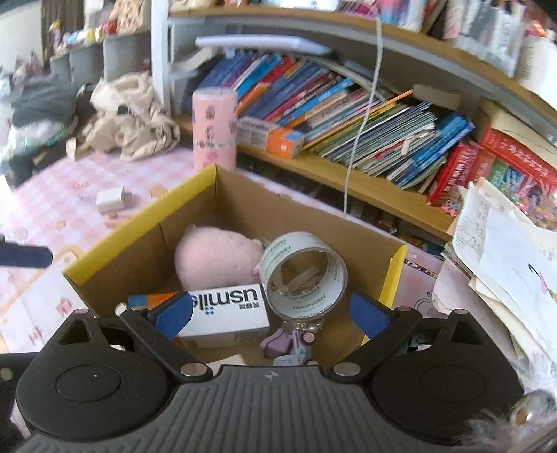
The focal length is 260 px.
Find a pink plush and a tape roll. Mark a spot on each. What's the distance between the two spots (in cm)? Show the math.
Pink plush: pixel (211, 257), depth ≈ 26.7 cm
Tape roll: pixel (312, 304), depth ≈ 27.6 cm
Gap across the image ≈ 11.9 cm
Depth gap = 27.6 − 26.7 = 0.9 cm
Total distance = √(gap across the image² + depth gap²) = √(11.9² + 0.9²) = 11.9 cm
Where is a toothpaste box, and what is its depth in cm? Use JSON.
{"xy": [229, 316], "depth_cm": 24.6}
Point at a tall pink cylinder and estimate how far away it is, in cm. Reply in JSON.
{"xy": [213, 106], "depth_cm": 39.4}
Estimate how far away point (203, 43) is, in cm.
38.9
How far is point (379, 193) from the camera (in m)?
0.447
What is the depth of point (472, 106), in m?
0.374
